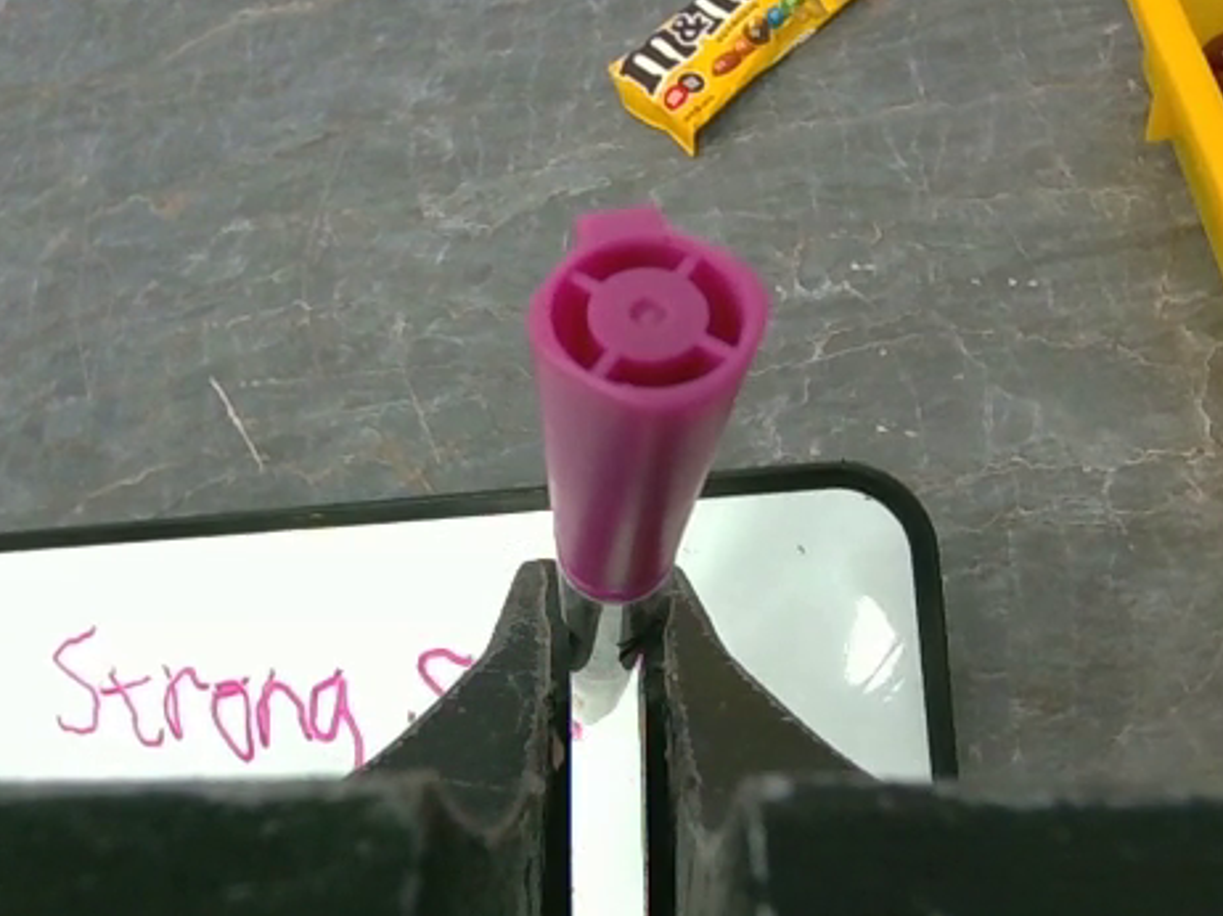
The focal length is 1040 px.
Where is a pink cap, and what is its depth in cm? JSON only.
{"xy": [649, 316], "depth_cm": 6.0}
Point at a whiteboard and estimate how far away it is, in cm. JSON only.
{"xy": [244, 647], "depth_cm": 27.4}
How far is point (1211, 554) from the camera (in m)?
0.328
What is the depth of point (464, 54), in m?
0.551
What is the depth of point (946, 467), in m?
0.368
